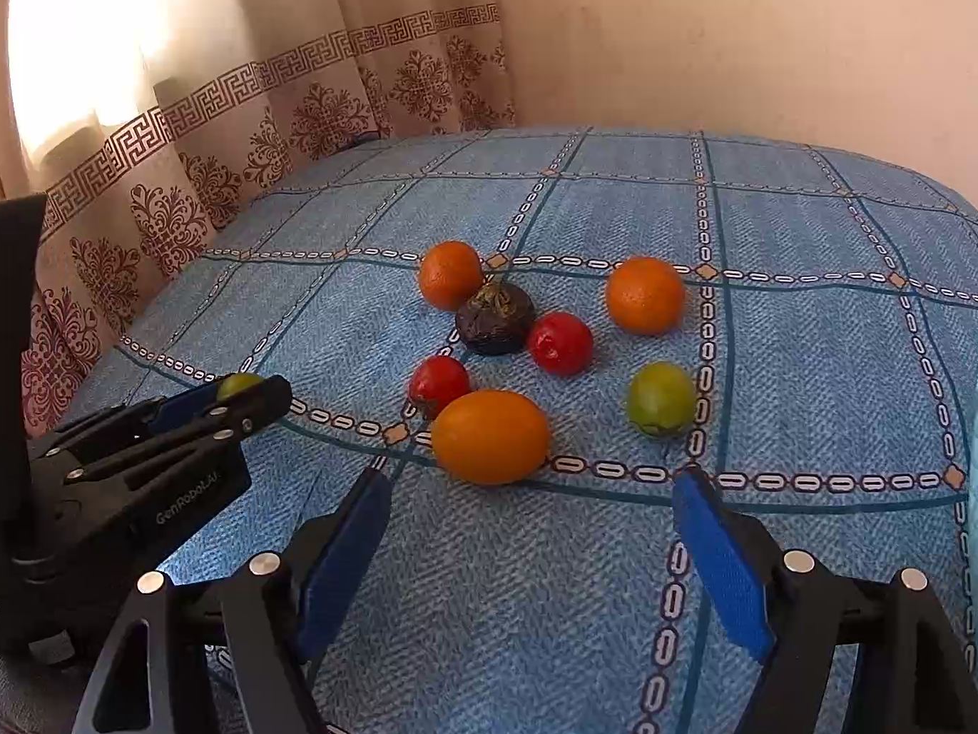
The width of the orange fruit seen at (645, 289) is 0.037 m.
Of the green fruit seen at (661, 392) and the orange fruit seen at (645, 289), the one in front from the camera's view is the green fruit.
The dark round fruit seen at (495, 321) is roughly 0.038 m across.
